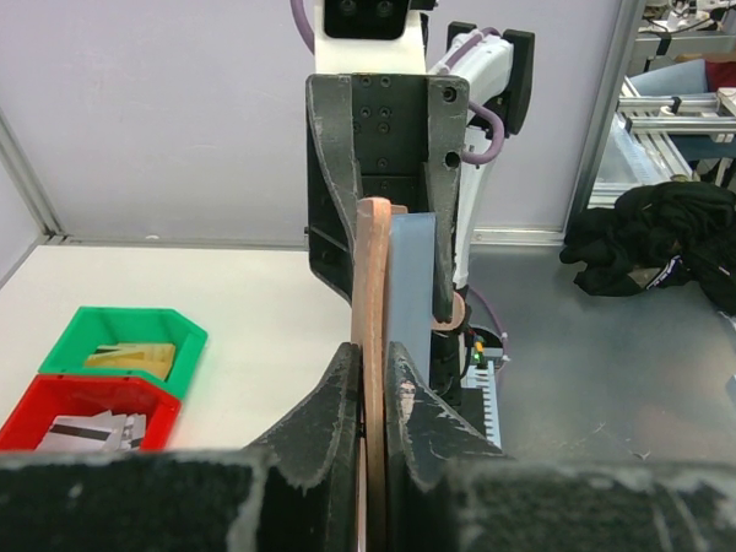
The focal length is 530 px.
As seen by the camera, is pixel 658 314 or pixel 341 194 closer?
pixel 341 194

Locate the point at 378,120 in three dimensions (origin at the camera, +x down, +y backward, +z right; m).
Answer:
(-0.077, -0.263, 0.005)

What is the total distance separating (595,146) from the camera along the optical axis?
0.850 meters

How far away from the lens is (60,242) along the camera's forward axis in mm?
1069

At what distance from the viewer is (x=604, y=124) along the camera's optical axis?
825 mm

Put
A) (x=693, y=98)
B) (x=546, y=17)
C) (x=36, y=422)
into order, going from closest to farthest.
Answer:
(x=36, y=422) → (x=546, y=17) → (x=693, y=98)

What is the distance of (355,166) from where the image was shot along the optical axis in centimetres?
24.6

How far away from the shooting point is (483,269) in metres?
0.916

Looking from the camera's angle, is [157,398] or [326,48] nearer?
[326,48]

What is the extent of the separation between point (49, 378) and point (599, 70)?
0.870 metres

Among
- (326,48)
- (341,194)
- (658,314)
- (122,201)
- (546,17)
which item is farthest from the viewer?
(122,201)

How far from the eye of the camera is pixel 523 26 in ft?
2.442

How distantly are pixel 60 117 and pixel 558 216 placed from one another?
0.891 meters

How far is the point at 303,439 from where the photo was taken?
3.21 inches

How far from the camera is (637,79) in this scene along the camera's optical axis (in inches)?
59.32

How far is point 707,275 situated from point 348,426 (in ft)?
3.014

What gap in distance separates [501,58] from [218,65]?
0.488 metres

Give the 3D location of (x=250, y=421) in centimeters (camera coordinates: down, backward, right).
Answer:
(19.4, -70.6, -15.6)

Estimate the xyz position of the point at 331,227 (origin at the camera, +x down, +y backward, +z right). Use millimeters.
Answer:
(-25, -273, -18)

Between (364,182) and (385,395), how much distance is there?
180mm

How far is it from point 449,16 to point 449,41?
0.627 feet

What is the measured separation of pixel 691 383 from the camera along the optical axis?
0.722 m

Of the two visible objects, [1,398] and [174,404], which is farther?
[1,398]
